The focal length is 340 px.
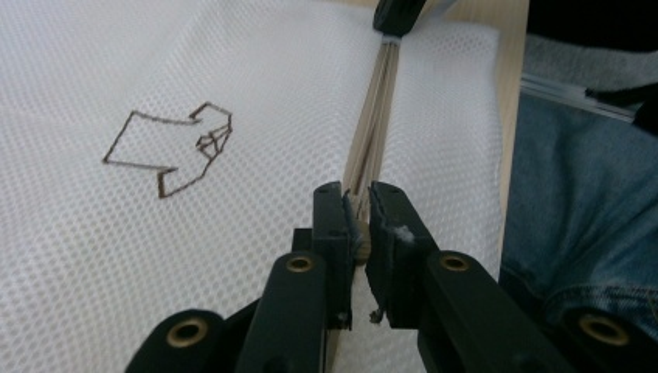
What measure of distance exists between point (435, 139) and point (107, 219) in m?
0.176

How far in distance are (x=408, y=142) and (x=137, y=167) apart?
5.82 inches

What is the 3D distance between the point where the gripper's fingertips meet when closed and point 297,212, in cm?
6.0

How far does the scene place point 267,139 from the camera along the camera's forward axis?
19.0 cm

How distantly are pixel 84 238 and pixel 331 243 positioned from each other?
0.453 feet

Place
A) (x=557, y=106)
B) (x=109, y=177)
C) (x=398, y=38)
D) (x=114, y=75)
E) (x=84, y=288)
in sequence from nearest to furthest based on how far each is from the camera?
(x=84, y=288) < (x=109, y=177) < (x=114, y=75) < (x=398, y=38) < (x=557, y=106)

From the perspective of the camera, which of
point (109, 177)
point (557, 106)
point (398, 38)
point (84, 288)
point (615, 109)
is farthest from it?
point (615, 109)

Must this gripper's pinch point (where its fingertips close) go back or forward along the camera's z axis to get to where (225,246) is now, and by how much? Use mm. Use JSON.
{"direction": "forward", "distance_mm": 43}

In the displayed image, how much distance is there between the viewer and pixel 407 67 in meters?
0.221

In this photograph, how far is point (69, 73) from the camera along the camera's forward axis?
206 millimetres

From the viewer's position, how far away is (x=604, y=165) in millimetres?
248

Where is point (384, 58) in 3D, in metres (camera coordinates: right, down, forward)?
(0.037, -0.086, 0.225)

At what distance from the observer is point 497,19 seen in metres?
0.262

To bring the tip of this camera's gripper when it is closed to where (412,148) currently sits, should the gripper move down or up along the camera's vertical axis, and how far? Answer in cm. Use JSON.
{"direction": "up", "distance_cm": 2.9}

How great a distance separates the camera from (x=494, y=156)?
0.191 metres

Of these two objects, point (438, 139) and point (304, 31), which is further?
point (304, 31)

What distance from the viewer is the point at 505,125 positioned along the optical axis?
207mm

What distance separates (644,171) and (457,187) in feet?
0.584

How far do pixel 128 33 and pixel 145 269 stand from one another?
6.69 inches

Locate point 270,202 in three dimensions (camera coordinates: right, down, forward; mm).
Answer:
(-29, 8, 170)

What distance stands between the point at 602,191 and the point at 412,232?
0.810 feet

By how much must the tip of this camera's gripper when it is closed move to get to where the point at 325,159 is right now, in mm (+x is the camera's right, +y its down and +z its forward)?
(-12, -22, 70)

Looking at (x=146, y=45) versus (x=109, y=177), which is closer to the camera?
(x=109, y=177)

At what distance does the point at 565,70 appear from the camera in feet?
4.454

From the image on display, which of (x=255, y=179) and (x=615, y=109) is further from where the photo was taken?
(x=615, y=109)

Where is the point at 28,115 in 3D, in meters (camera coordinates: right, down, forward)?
(-0.169, -0.040, 0.188)

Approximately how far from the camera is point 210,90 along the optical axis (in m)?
0.206
